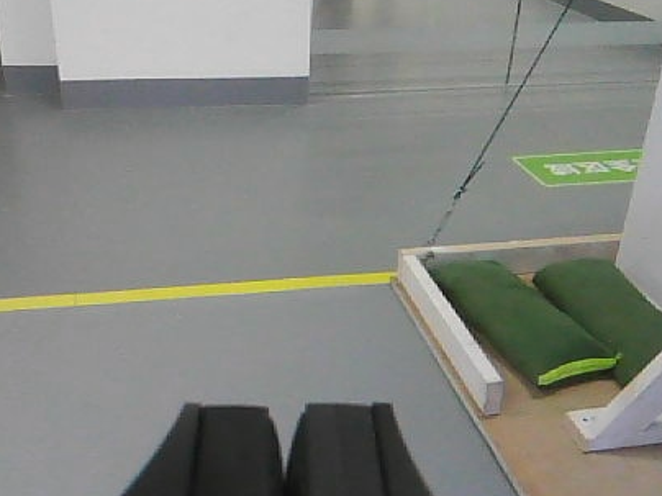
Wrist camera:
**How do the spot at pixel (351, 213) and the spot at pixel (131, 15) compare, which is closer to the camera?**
the spot at pixel (351, 213)

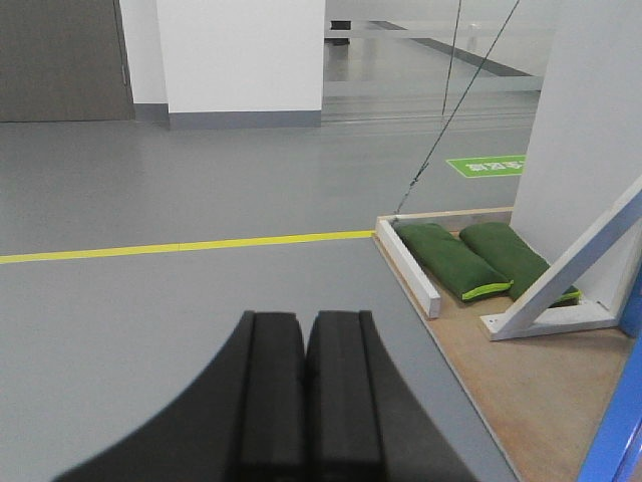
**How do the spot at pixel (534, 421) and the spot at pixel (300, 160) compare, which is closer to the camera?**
the spot at pixel (534, 421)

